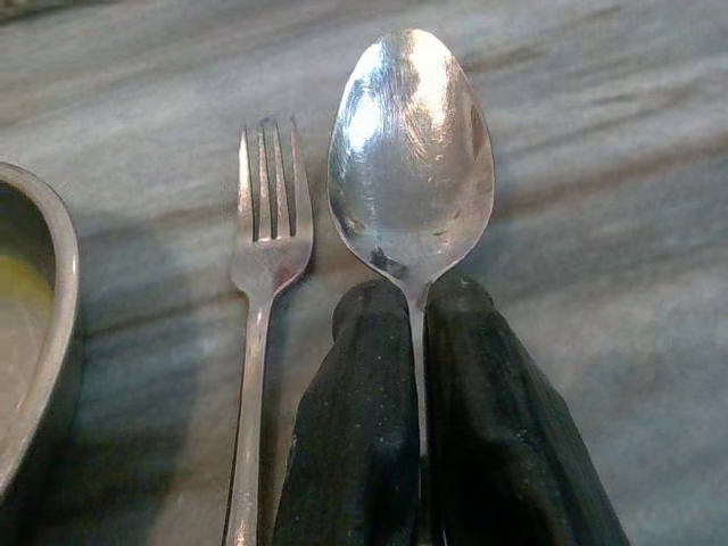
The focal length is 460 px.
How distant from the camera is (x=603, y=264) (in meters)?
0.101

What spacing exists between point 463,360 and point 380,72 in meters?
0.082

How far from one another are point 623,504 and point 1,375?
0.452ft

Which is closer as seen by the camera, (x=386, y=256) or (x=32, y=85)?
(x=386, y=256)

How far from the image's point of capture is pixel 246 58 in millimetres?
182

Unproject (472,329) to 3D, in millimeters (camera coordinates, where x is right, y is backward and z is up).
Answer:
(19, -79, -11)

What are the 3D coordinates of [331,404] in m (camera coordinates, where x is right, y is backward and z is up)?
(-0.004, -0.064, -0.020)

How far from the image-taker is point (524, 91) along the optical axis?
0.452 ft

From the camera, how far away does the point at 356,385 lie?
0.215 feet

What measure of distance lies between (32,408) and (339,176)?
8.4 centimetres

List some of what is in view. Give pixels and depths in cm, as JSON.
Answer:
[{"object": "steel fork", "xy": [264, 249], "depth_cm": 11.7}, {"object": "polished spoon", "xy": [412, 154], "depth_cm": 11.8}]

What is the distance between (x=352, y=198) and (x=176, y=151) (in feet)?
0.224

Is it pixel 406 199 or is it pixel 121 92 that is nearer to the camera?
pixel 406 199

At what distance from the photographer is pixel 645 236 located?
4.10 inches

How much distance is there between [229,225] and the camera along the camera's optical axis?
12.5 centimetres

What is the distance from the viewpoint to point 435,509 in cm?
7.3

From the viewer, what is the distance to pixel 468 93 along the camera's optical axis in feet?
0.405

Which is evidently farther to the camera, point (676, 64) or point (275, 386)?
point (676, 64)
